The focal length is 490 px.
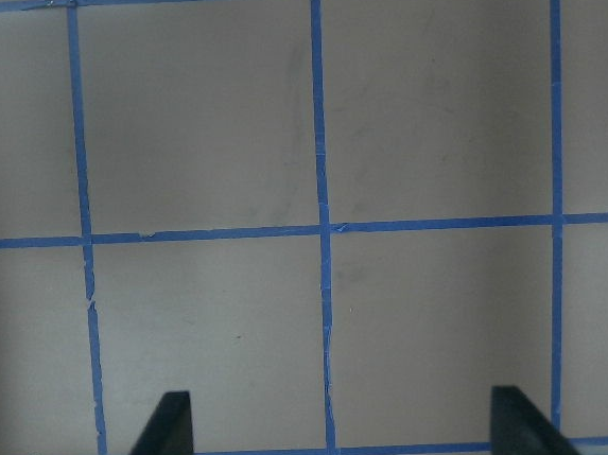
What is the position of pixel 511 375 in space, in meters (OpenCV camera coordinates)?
(0.214, 0.153, 0.509)

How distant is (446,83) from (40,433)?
1.807ft

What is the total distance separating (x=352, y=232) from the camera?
499 mm

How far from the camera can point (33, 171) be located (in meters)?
0.49

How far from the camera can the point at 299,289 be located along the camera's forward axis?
50.3cm

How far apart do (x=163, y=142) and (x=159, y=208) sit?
66mm

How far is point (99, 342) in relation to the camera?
0.51 metres

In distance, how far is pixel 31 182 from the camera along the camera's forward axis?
496mm

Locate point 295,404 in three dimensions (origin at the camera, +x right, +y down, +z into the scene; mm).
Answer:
(-9, 184, 512)

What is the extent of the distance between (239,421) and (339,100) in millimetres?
345

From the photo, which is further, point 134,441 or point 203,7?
point 134,441

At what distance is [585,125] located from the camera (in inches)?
19.26

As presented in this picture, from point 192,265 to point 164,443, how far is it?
1.286ft

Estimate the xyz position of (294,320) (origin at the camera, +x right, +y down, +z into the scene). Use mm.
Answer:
(-10, 96, 506)

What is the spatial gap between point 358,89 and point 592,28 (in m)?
0.24

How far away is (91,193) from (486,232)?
401 mm

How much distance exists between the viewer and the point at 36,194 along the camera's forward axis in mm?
497

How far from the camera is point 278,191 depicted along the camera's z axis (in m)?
0.50

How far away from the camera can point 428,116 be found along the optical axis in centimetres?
48.9
